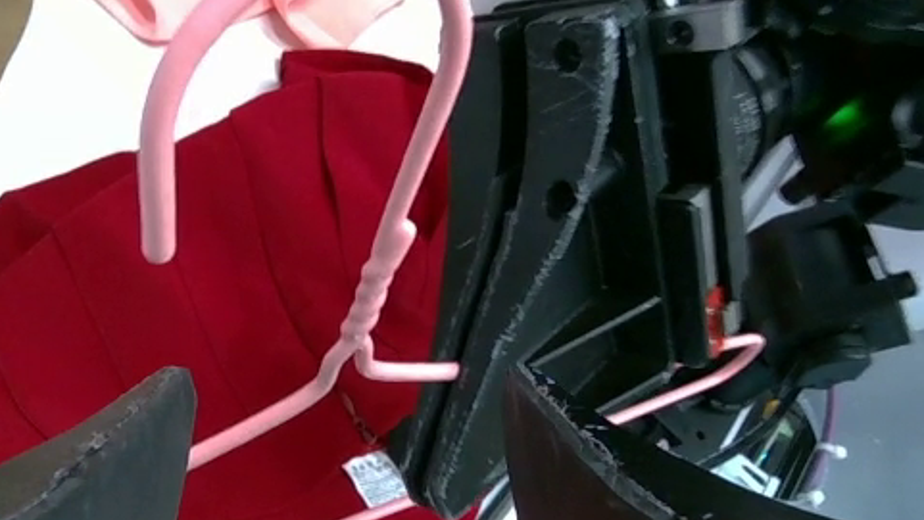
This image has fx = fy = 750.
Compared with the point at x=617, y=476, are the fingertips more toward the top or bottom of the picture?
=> top
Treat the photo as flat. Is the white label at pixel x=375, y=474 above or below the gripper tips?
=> below
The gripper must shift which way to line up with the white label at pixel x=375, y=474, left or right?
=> right
